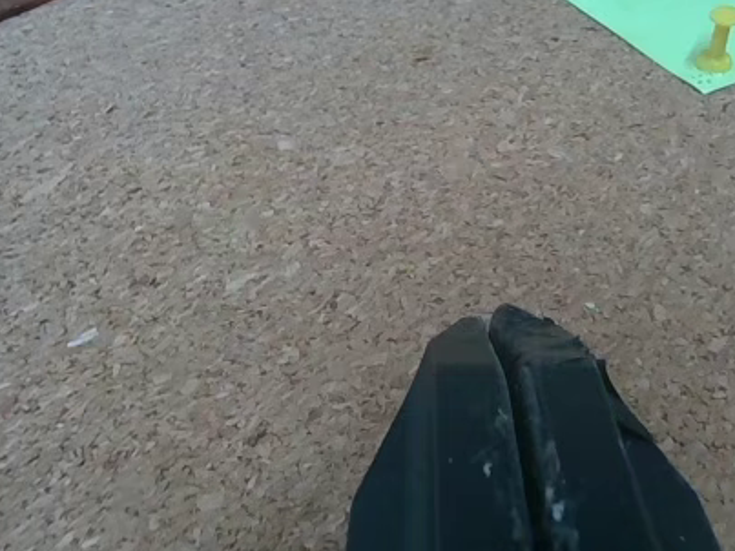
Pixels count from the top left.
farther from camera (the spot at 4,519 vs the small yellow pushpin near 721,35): The small yellow pushpin near 721,35.
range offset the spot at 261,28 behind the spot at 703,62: 0.025 metres.
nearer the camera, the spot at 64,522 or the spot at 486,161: The spot at 64,522.
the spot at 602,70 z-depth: 0.149 metres.
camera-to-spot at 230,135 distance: 0.145 metres.
